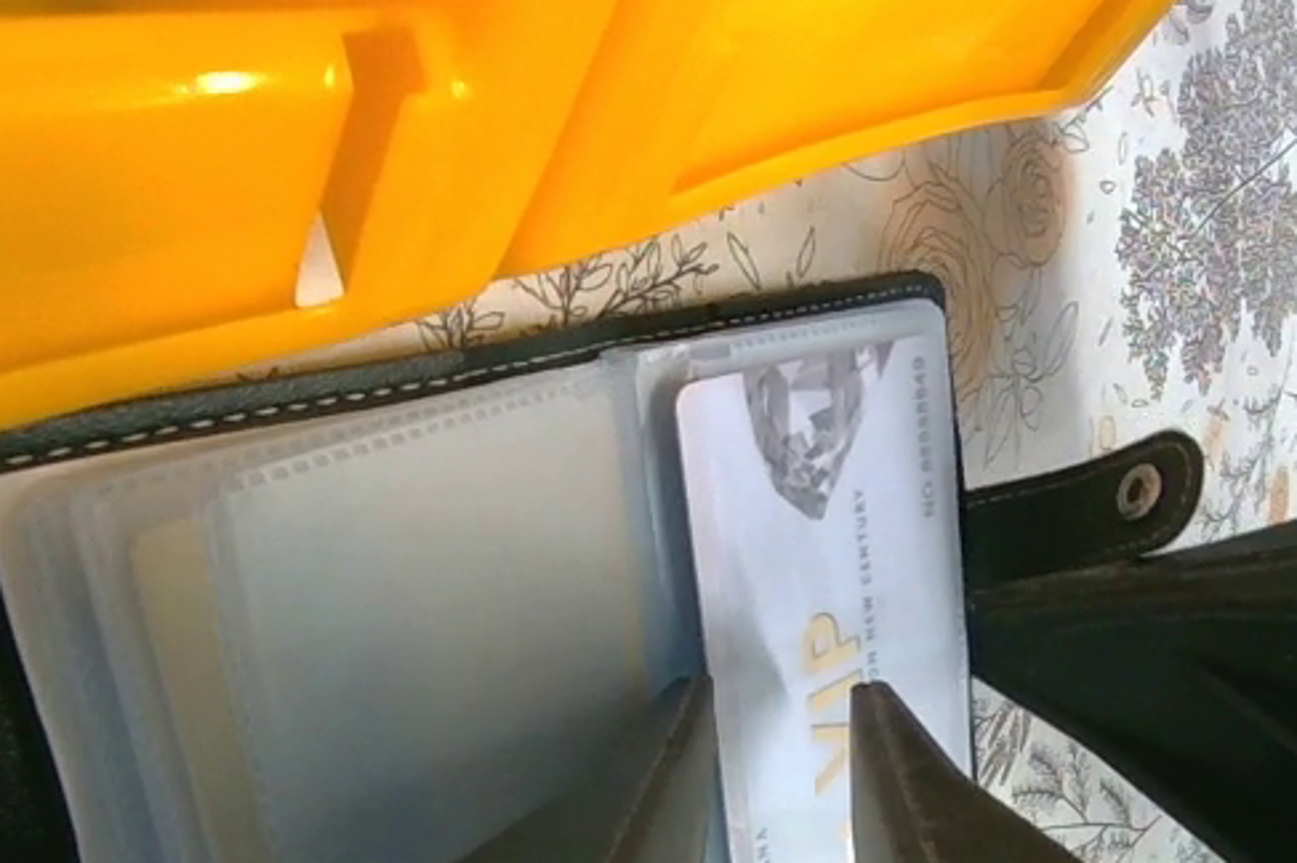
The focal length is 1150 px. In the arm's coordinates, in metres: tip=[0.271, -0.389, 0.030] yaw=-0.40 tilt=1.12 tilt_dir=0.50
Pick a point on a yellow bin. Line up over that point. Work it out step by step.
Yellow bin: pixel (35, 113)
Where the gripper would land: (743, 689)
Offset right in the picture ≈ -0.091 m
Offset up in the picture ≈ 0.049 m
Picture right, in the arm's axes = (cos(yaw), sin(yaw)) = (cos(-0.40), sin(-0.40)) = (0.921, -0.389)
Picture up, in the arm's axes = (-sin(yaw), cos(yaw)) = (0.389, 0.921)
Move = offset right * picture right + offset up * picture up = -0.091 * (0.921, -0.389) + 0.049 * (0.389, 0.921) = (-0.065, 0.081) m
Target = tip + move = (0.271, -0.389) + (-0.065, 0.081) = (0.206, -0.308) m
Length of the move = sqrt((-0.065)^2 + 0.081^2) = 0.104 m
Lined up before moving (within 0.02 m)? 0.104 >= 0.02, so no
